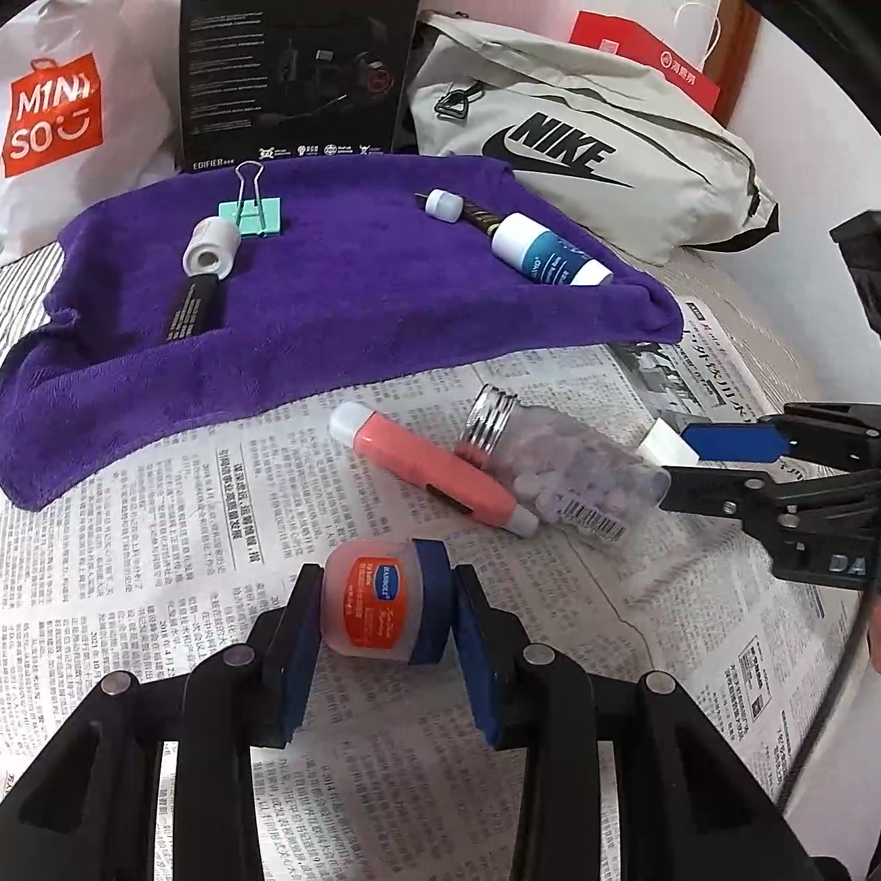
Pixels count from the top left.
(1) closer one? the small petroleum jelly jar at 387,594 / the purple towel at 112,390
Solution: The small petroleum jelly jar
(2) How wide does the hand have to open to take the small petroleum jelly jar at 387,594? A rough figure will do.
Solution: 0.04 m
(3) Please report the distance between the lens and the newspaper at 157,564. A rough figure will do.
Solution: 0.13 m
